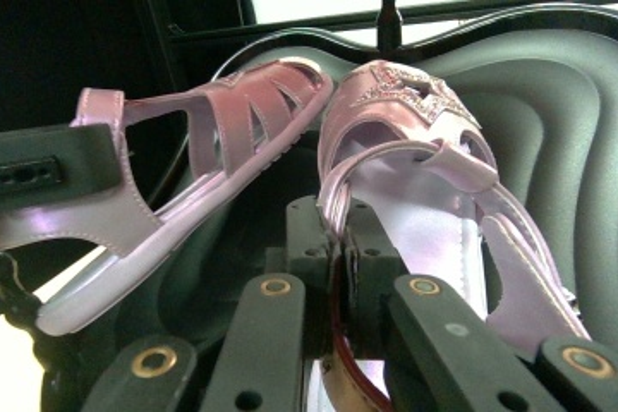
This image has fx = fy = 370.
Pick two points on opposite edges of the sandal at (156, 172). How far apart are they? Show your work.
Real size ≈ 6.7 cm
Edges: (83, 91), (202, 222)
Size in the image = √((202 − 83)² + (222 − 91)²) = 177 px
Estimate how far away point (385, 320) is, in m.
0.08
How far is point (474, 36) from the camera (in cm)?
22.9
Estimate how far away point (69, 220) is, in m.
0.14
